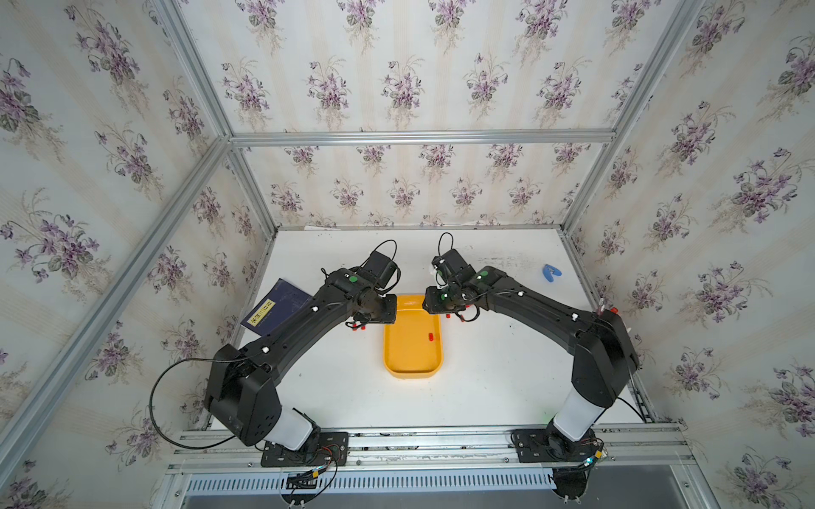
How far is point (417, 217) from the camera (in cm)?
123.7
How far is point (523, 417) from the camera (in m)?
0.822
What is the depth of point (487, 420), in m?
0.795
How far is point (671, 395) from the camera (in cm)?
80.6
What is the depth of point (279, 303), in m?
0.994
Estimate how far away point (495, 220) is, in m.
1.264
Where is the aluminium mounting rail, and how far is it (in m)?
(633, 446), 0.765 m
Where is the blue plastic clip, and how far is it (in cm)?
(549, 271), 108.3 cm
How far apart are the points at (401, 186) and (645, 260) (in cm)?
79.4
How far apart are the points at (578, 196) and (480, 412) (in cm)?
84.3
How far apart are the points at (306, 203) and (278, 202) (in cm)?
10.8
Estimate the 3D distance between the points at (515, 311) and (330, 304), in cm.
32.8
